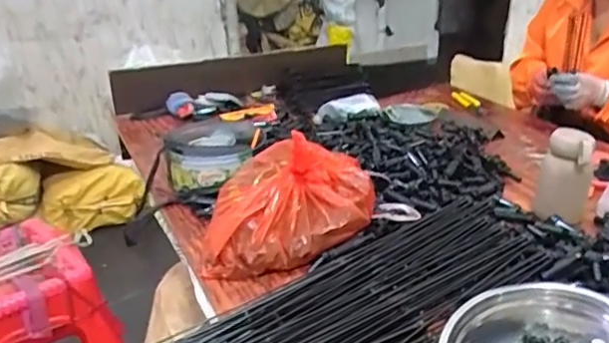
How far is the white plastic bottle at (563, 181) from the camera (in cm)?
88.1
